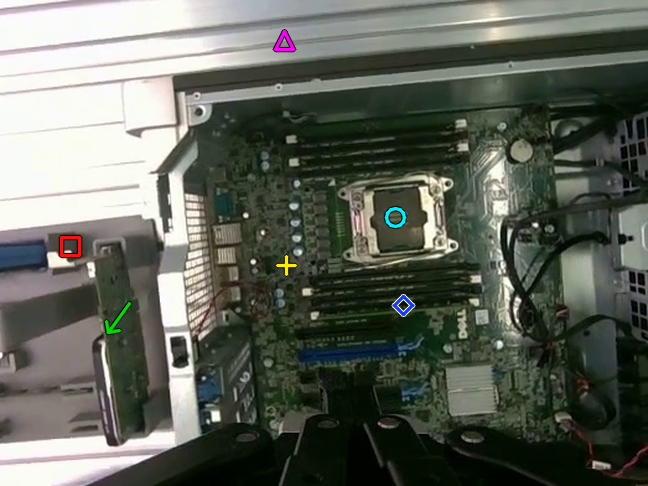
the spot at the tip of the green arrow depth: 0.399 meters.
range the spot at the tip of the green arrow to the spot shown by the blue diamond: 0.253 meters.
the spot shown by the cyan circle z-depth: 0.440 meters.
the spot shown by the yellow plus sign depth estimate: 0.450 meters.
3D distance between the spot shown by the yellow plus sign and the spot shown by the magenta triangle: 0.215 meters.
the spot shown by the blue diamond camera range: 0.445 meters.
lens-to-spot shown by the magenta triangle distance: 0.464 meters.
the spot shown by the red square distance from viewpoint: 0.461 meters.
